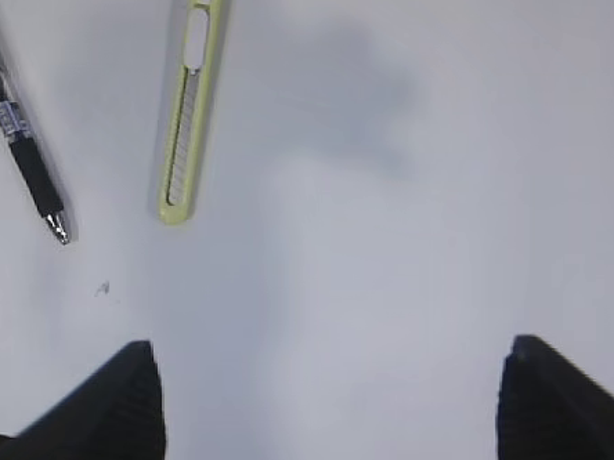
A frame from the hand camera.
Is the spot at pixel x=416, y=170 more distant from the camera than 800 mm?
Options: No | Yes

No

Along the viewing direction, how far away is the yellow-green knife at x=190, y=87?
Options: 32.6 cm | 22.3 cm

32.6 cm

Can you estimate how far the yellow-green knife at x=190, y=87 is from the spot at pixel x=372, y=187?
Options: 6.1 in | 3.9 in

3.9 in

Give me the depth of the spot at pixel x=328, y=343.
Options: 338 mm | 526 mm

338 mm

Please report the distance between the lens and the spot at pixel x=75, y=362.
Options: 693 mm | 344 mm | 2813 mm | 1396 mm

344 mm

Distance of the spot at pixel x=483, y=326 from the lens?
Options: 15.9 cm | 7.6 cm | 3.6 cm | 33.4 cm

33.4 cm

